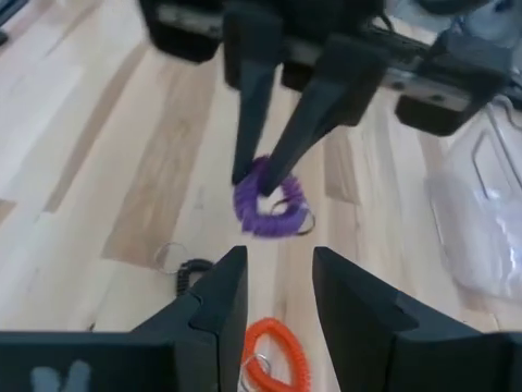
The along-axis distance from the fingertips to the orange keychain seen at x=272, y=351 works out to 9.9 cm.
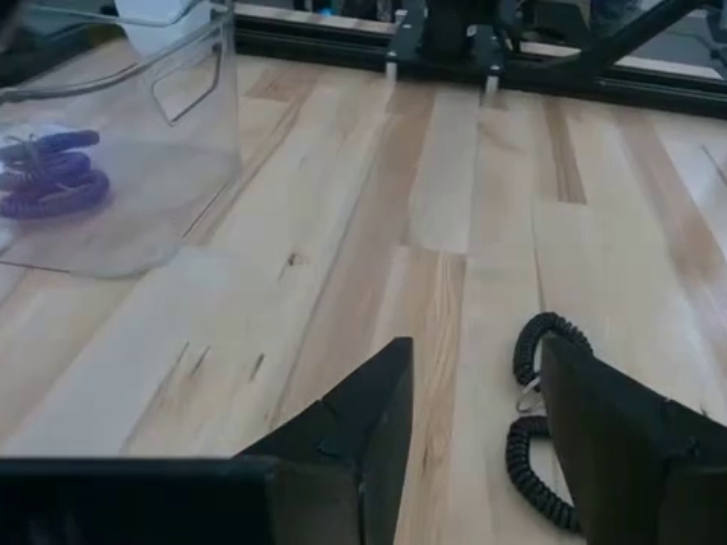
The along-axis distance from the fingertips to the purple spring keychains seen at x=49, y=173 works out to 21.5 cm.
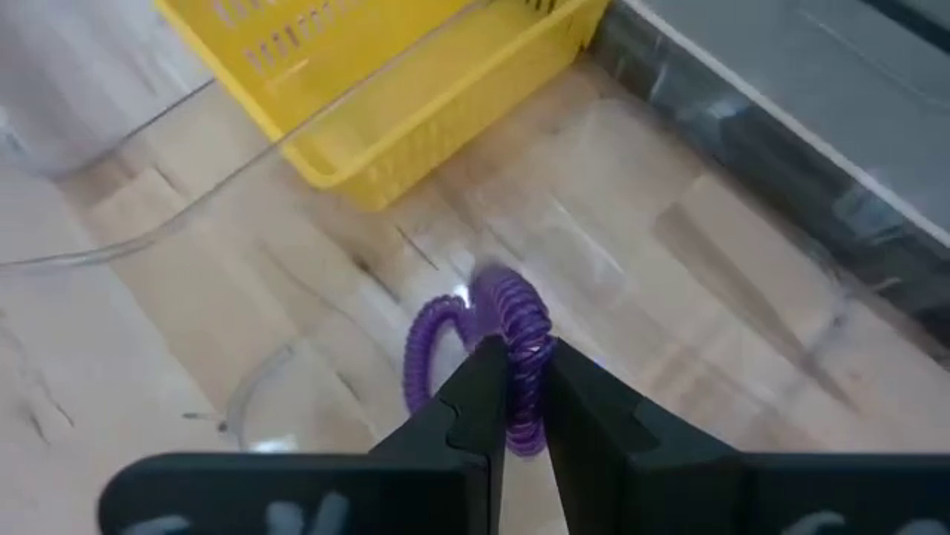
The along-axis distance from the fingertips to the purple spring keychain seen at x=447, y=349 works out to 6.8 cm.
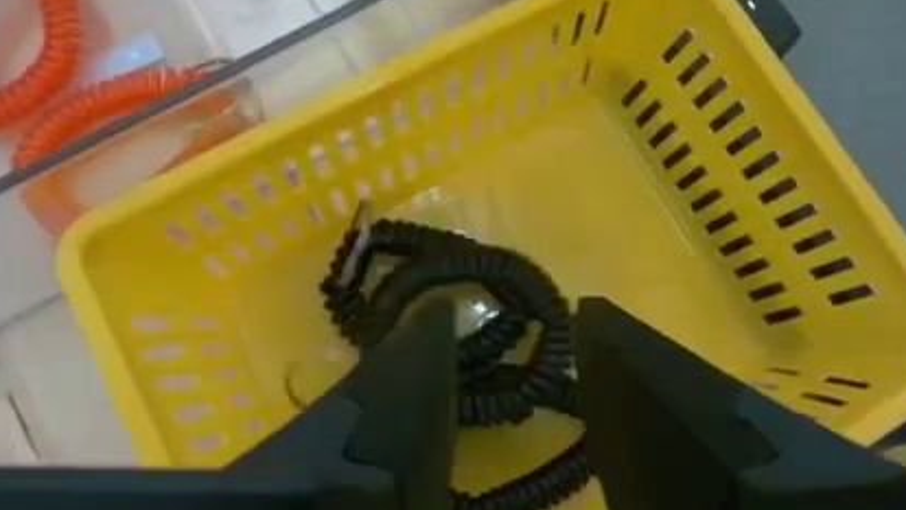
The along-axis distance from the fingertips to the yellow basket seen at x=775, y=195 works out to 5.7 cm.
